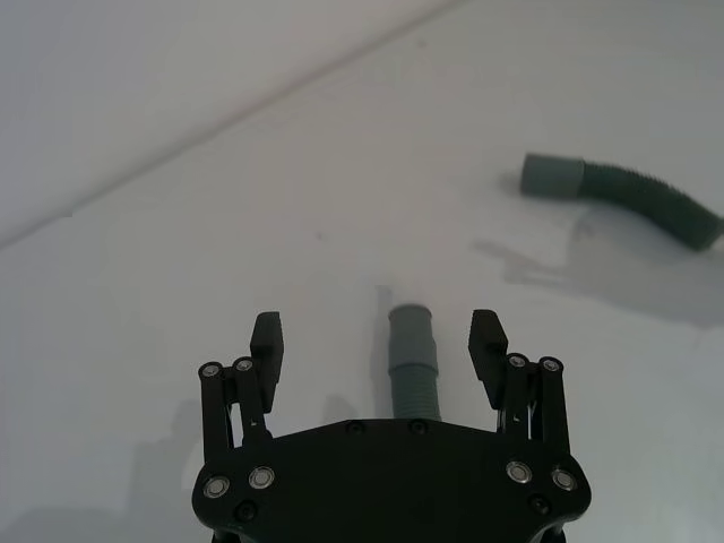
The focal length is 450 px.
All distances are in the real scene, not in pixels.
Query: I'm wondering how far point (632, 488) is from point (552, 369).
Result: 14.1 cm
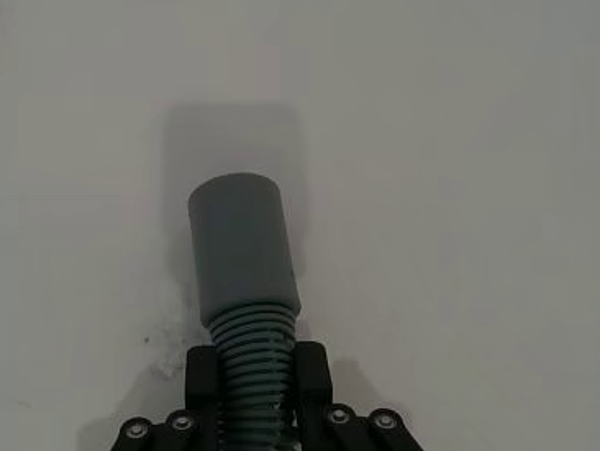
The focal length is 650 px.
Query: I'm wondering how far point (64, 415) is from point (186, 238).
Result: 6.3 cm
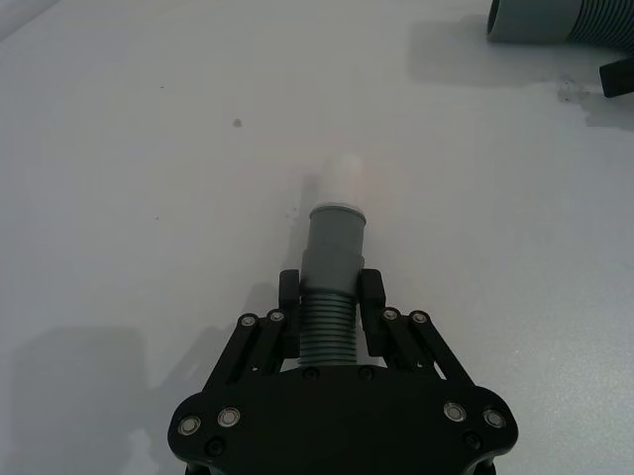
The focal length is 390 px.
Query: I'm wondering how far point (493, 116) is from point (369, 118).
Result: 7.3 cm
